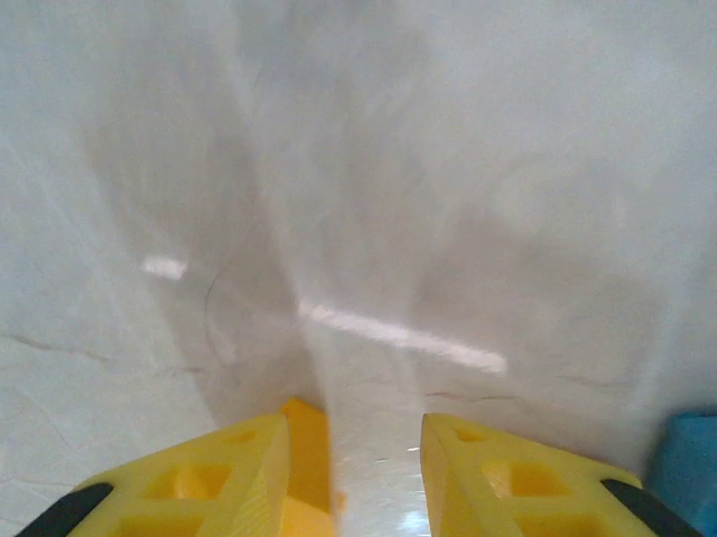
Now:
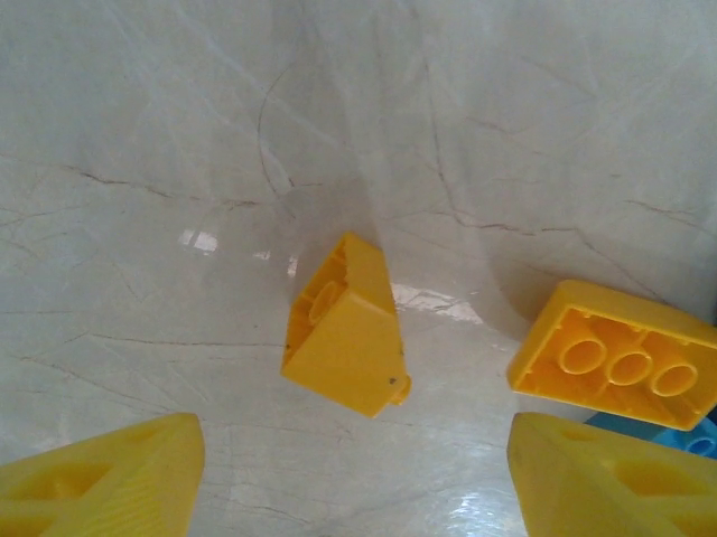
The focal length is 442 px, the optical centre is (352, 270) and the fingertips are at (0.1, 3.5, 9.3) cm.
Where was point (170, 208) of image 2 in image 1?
[111, 372]
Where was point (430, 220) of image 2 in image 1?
[375, 389]
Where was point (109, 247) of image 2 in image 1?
[42, 404]
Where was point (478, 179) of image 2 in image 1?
[422, 357]
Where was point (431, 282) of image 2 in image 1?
[374, 440]
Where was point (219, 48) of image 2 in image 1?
[166, 238]
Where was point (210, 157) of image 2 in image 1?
[154, 329]
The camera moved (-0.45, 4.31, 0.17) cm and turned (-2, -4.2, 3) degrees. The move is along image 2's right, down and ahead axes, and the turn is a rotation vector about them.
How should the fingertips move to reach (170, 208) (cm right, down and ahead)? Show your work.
Same point in image 1: (111, 372)
Lens distortion: small
Without the rotation = (111, 372) rotated by (2, 4.2, -3) degrees = (158, 364)
Parallax in y = 364 - 208 = 156 px
Pixels from centre = 364 - 270 = 94 px
Depth = (focal length × move down - pixels from centre × move ahead) / parallax = (442 × 4.31 - 94 × 0.17) / 156 = (1905.02 - 15.98) / 156 = 1889.04 / 156 = 12.1 cm
Right of the camera = (x - centre x) × depth / focal length = (170 - 352) × 12.1 / 442 = -5.0 cm
Down from the camera = (y - centre y) × depth / focal length = (208 - 270) × 12.1 / 442 = -1.7 cm
From the fingertips = (right, down, depth) - fingertips = (-5.0, -1.7, 12.1) - (0.1, 3.5, 9.3) = (-5.1, -5.2, 2.8) cm
Between the fingers? no
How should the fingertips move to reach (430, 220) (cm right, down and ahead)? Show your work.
Same point in image 1: (375, 389)
Lens distortion: small
Without the rotation = (375, 389) rotated by (2, 4.2, -3) degrees = (413, 371)
Parallax in y = 371 - 220 = 151 px
Pixels from centre = 371 - 270 = 101 px
Depth = (focal length × move down - pixels from centre × move ahead) / parallax = (442 × 4.31 - 101 × 0.17) / 151 = (1905.02 - 17.17) / 151 = 1887.85 / 151 = 12.5 cm
Right of the camera = (x - centre x) × depth / focal length = (430 - 352) × 12.5 / 442 = 2.2 cm
Down from the camera = (y - centre y) × depth / focal length = (220 - 270) × 12.5 / 442 = -1.4 cm
From the fingertips = (right, down, depth) - fingertips = (2.2, -1.4, 12.5) - (0.1, 3.5, 9.3) = (2.1, -4.9, 3.2) cm
Between the fingers? no
